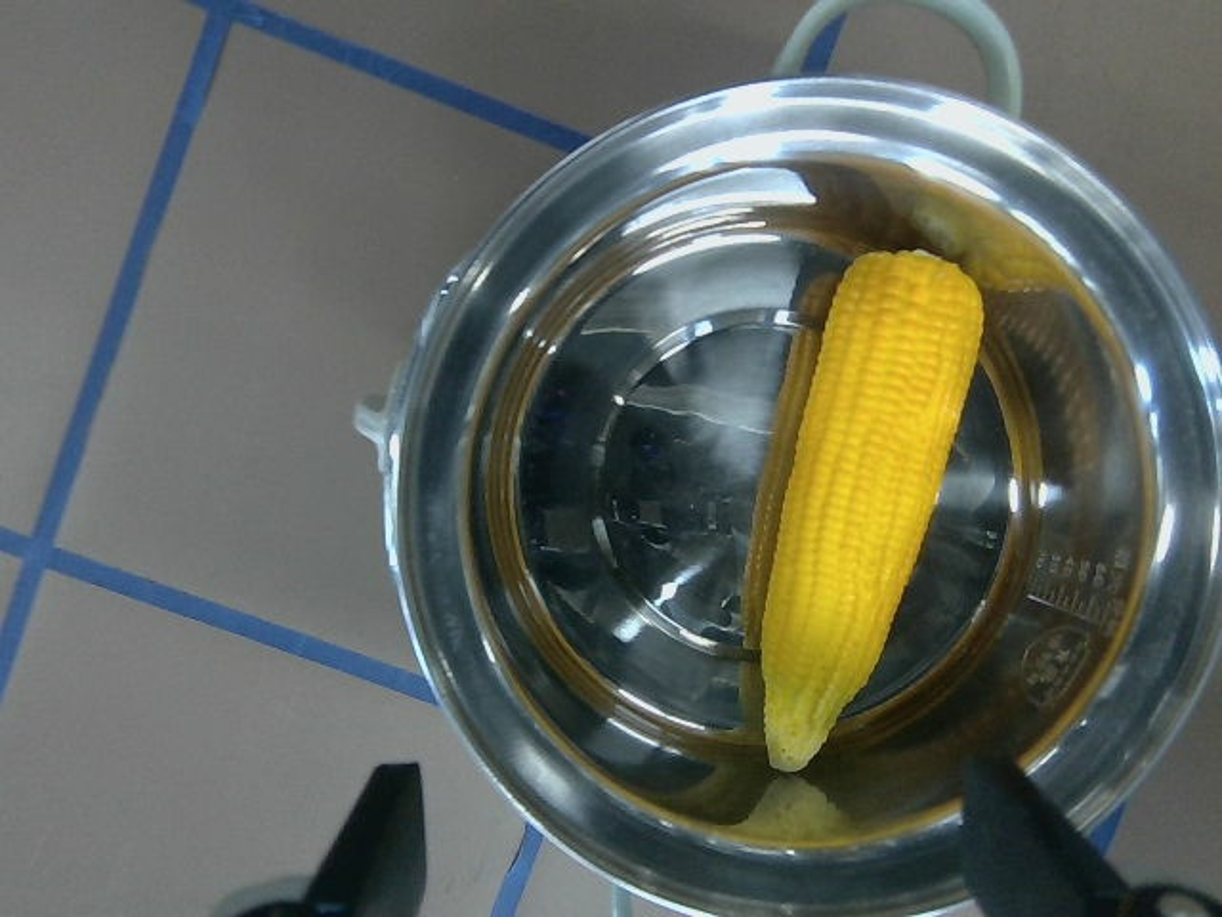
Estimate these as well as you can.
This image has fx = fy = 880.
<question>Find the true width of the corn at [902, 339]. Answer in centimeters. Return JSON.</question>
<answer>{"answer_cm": 5}</answer>
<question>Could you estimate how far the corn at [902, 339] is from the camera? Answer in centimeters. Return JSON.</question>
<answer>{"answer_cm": 28}</answer>
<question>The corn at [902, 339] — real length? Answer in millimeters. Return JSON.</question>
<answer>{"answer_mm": 178}</answer>
